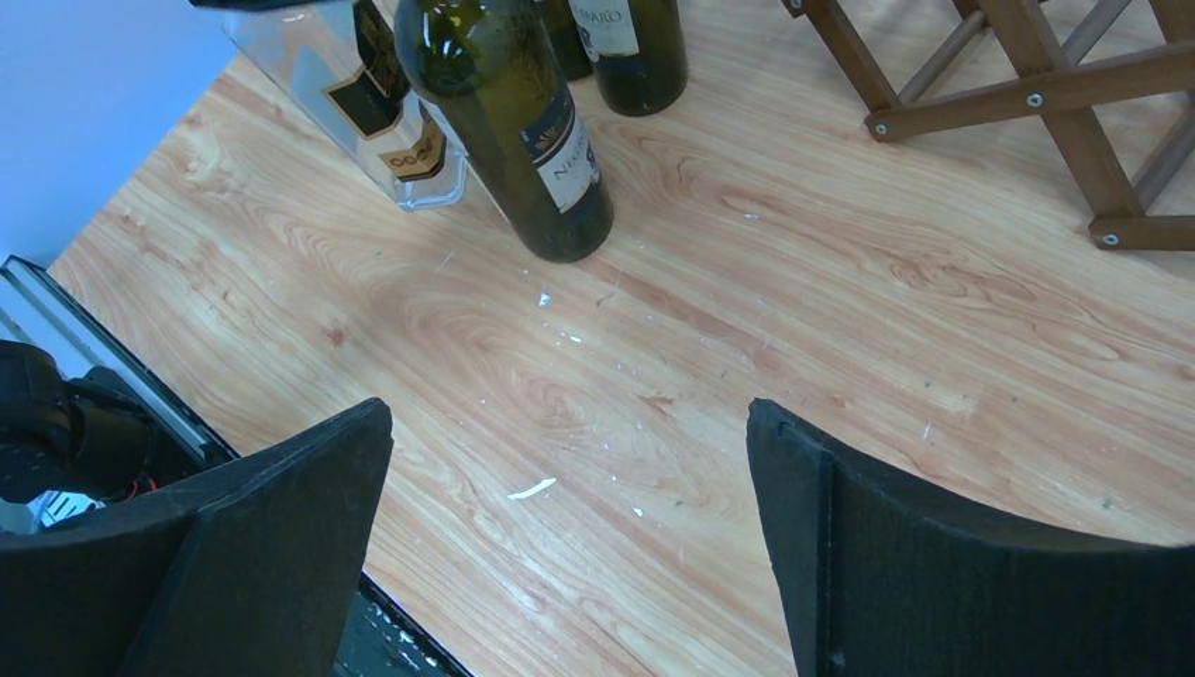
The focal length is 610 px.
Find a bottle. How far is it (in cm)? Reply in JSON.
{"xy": [475, 52], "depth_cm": 28.2}
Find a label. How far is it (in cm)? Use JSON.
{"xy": [554, 134], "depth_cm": 33.3}
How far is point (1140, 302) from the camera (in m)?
0.351
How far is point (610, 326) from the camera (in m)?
0.427
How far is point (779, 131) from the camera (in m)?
0.450
